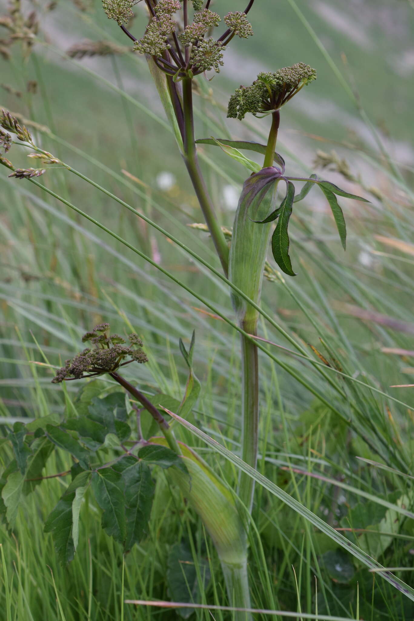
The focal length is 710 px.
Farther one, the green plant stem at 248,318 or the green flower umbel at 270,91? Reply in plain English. When the green plant stem at 248,318 and the green flower umbel at 270,91 are compared by camera distance, the farther is the green plant stem.
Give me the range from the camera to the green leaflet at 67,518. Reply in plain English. The z-distance from the camera to the green leaflet at 67,518 is 47.2 cm.
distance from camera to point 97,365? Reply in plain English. Seen from the camera, point 97,365 lies at a depth of 46.2 cm.
